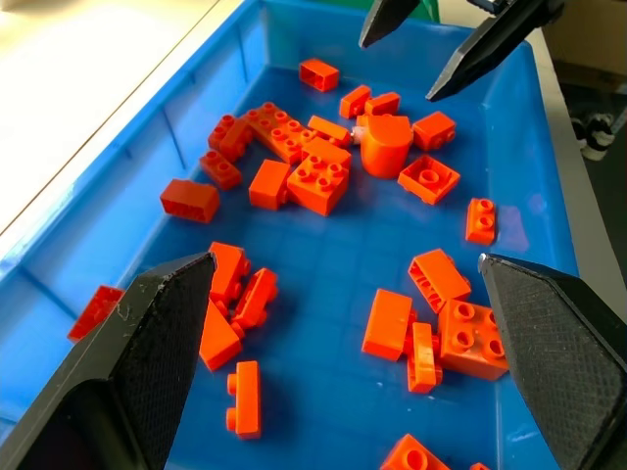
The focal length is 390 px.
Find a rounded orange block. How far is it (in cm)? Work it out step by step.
Pixel: (386, 141)
Edge pixels: (386, 116), (386, 178)
Size in the image = 178 - 116 = 62 px
Real size ~ 4.3 cm
Distance = focal length * real size / size in the image = 390 * 4.3 / 62 = 27.0 cm
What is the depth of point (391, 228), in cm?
24.5
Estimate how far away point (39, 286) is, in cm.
16.4
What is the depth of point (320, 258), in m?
0.230
